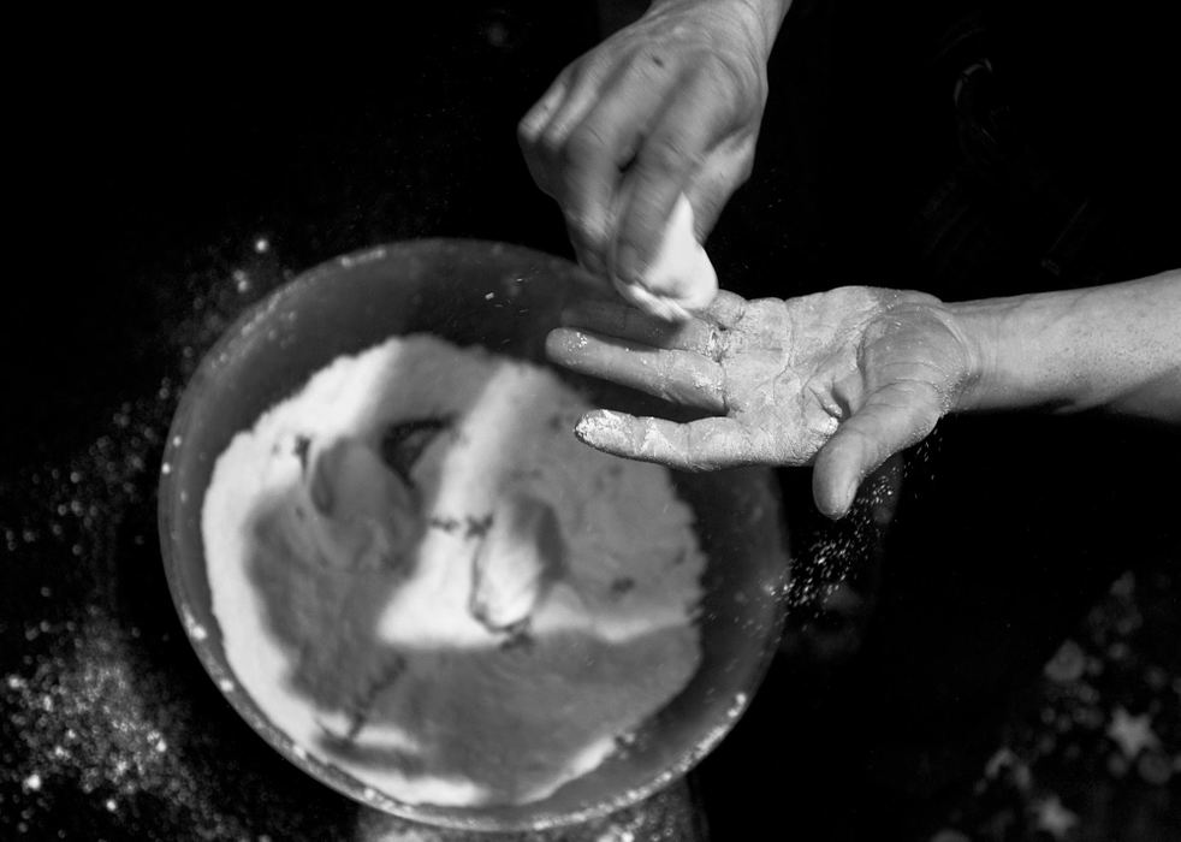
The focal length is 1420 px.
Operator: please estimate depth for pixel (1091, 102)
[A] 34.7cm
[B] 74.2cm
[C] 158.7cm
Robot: [B] 74.2cm
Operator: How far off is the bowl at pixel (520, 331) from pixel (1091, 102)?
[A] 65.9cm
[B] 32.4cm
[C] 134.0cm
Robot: [B] 32.4cm
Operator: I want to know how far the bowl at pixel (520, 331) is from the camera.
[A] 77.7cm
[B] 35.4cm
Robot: [A] 77.7cm
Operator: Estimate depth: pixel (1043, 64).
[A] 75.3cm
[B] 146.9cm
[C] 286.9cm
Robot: [A] 75.3cm
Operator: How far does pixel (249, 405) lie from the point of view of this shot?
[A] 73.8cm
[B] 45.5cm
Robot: [A] 73.8cm
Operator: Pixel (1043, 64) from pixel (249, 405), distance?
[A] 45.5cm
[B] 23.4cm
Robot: [A] 45.5cm
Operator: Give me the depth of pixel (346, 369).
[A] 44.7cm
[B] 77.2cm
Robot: [B] 77.2cm
